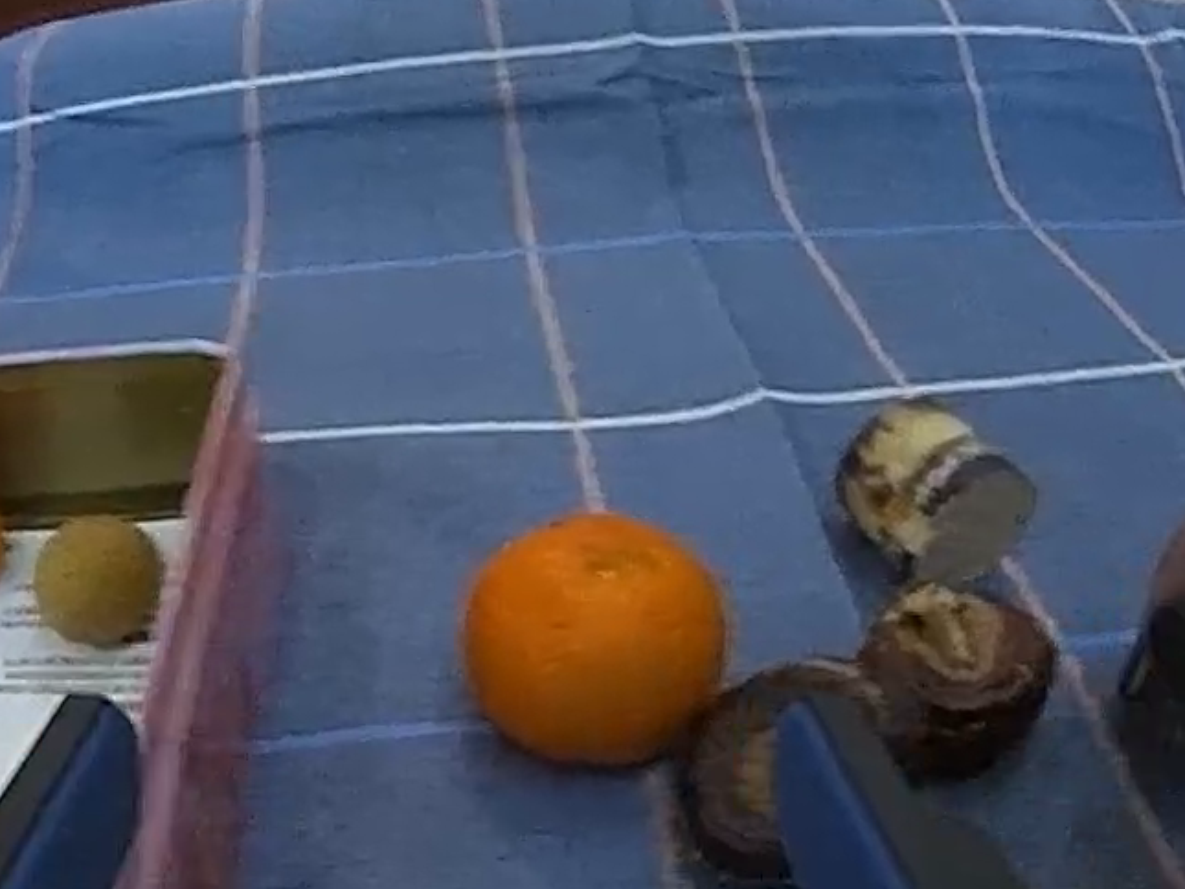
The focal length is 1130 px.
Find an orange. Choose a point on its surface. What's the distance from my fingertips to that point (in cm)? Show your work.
Where the fingertips would meet: pixel (449, 714), depth ≈ 13.1 cm
Orange: pixel (590, 629), depth ≈ 17.7 cm
Ahead = object depth − fingertip depth = 17.7 − 13.1 = 4.6 cm
Right of the fingertips ≈ 2.2 cm
Down from the fingertips ≈ -0.2 cm
Distance = √(ahead² + right² + down²) = √(4.6² + 2.2² + (-0.2)²) = 5.1 cm
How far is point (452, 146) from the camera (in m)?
0.38
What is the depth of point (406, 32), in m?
0.39
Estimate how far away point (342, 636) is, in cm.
22.0
